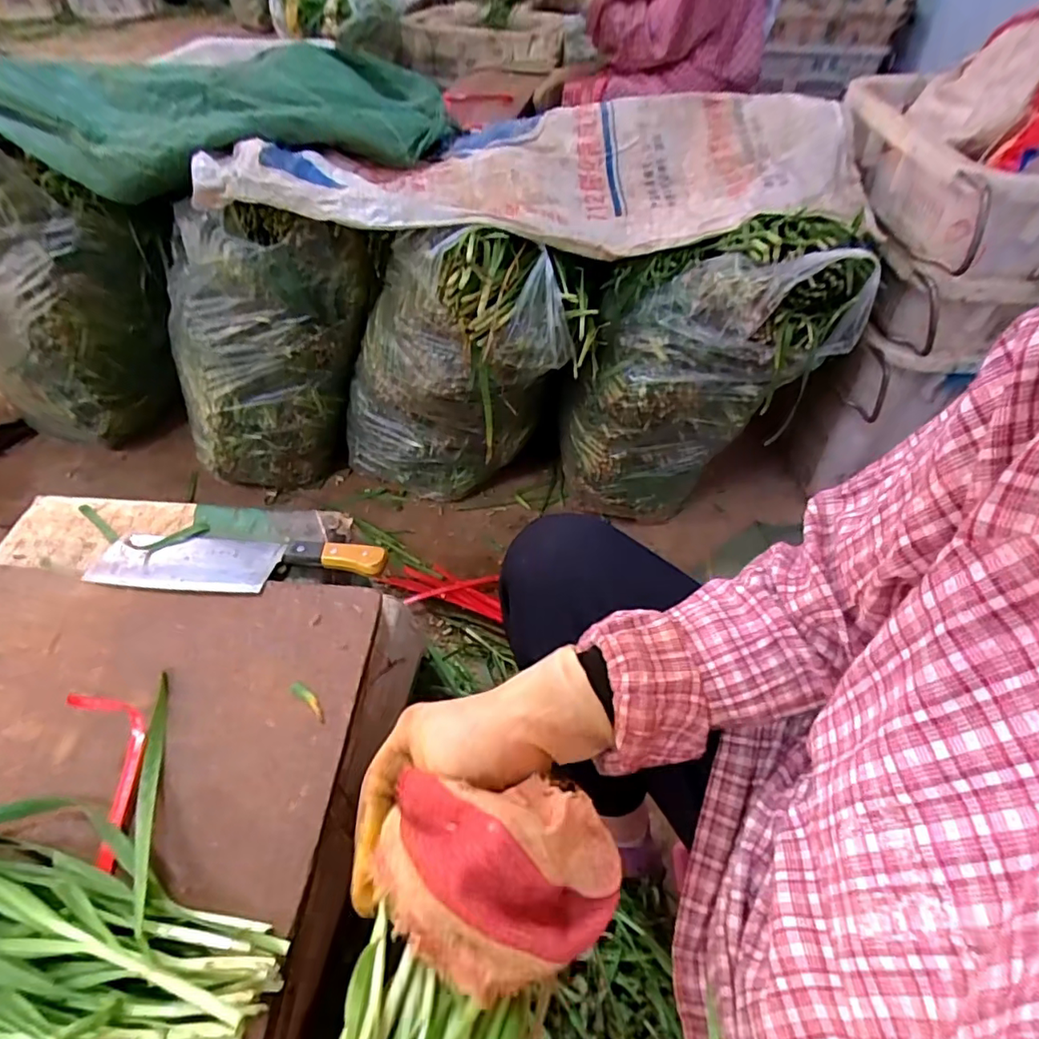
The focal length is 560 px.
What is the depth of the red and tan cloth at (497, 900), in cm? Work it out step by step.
Edge pixels: (374, 881), (622, 881)
Actual size: about 12.5 cm
Apparent size = 622 - 374 = 248 px
Distance from the camera = focal length * actual size / apparent size = 560 * 12.5 / 248 = 28.2 cm
